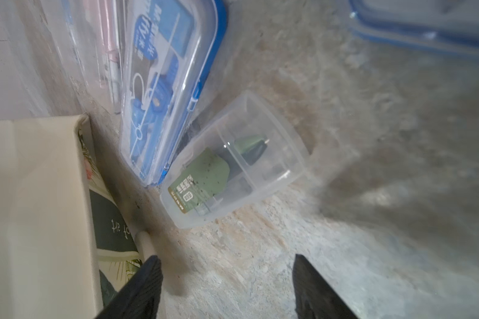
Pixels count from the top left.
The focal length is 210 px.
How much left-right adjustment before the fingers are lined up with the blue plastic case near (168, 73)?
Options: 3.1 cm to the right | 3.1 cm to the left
3.1 cm to the left
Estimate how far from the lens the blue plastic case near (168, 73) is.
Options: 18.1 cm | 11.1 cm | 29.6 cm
11.1 cm
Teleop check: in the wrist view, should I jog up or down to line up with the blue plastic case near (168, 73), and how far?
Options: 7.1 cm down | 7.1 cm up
7.1 cm up
